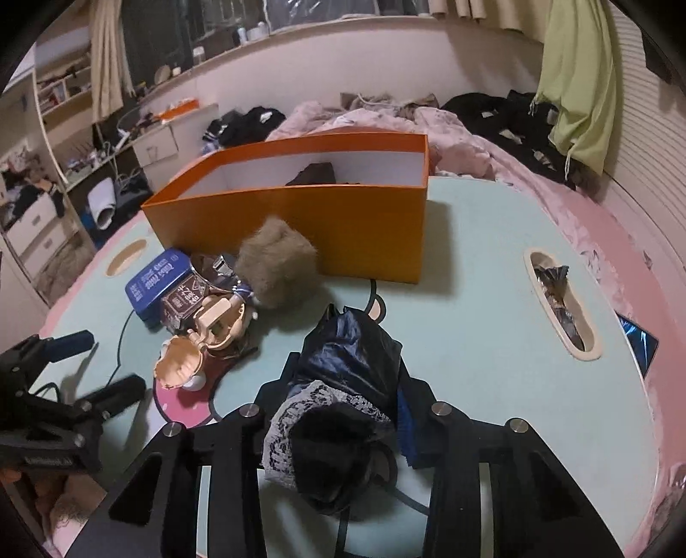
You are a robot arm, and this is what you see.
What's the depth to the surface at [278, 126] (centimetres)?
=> 105.9 cm.
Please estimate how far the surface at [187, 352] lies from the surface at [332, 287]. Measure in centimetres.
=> 9.9 cm.
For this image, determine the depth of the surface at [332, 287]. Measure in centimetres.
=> 17.3 cm.
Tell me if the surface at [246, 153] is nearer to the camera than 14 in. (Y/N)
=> Y.
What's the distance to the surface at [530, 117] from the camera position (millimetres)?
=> 681 mm.
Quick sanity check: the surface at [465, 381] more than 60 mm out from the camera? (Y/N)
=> Y.
